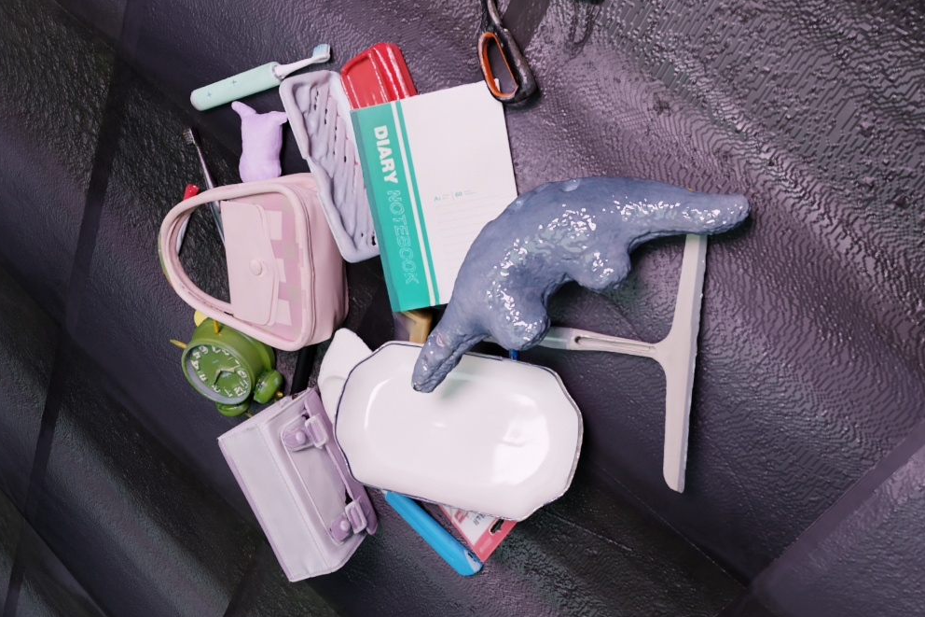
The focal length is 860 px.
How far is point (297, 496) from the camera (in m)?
0.99
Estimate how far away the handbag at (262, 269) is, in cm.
100.7
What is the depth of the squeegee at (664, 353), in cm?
83.6
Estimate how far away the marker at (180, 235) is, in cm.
115.6
